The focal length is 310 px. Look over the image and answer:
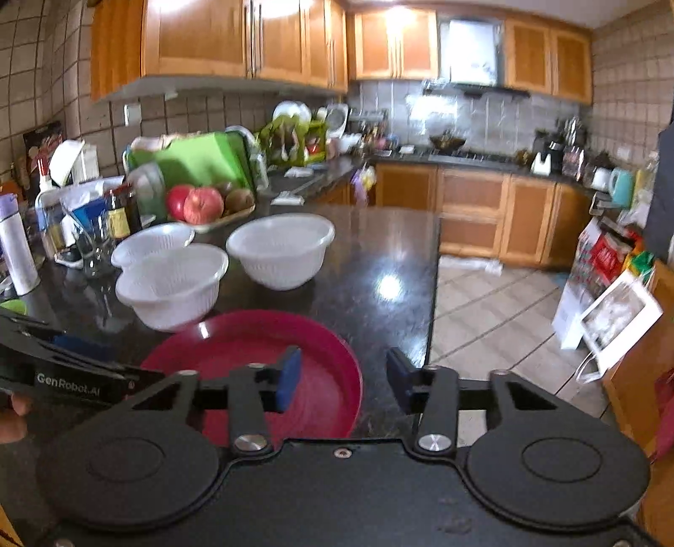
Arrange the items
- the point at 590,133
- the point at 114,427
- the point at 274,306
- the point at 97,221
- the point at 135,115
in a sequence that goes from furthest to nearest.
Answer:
the point at 590,133 > the point at 135,115 > the point at 97,221 > the point at 274,306 > the point at 114,427

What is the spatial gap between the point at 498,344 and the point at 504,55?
2187mm

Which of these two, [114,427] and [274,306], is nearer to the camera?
[114,427]

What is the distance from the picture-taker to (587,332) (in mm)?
1043

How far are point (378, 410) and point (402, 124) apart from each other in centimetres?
290.8

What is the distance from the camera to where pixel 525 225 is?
221.5 centimetres

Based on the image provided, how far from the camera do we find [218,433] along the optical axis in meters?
0.189

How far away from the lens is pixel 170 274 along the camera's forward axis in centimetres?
33.5

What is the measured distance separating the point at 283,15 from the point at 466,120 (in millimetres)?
1890

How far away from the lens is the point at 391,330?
0.295 metres

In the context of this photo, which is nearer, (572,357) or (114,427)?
(114,427)

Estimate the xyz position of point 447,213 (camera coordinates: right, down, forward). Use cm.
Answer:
(81.1, -49.7, 239.5)

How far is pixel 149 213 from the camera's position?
627mm

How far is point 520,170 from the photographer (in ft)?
6.763

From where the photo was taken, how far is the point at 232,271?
16.02 inches

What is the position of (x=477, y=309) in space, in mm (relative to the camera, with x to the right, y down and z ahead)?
(861, 219, 1941)

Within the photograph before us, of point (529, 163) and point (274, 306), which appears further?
point (529, 163)

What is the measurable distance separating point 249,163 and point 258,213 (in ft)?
0.750

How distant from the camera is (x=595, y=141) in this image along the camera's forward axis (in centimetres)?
177.7

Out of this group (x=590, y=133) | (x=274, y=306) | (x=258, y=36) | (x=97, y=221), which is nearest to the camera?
(x=274, y=306)

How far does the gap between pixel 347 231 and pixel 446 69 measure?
7.768 feet

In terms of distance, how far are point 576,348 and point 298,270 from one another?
76.33 inches

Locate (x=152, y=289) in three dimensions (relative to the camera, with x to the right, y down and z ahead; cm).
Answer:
(-22.6, 1.5, 31.8)
